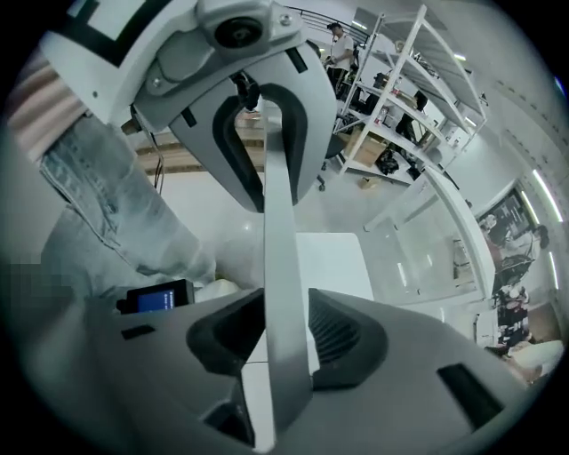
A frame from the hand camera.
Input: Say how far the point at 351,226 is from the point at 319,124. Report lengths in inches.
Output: Approx. 50.9 inches.
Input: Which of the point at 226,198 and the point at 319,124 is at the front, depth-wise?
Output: The point at 319,124.
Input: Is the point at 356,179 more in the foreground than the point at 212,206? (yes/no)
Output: No.
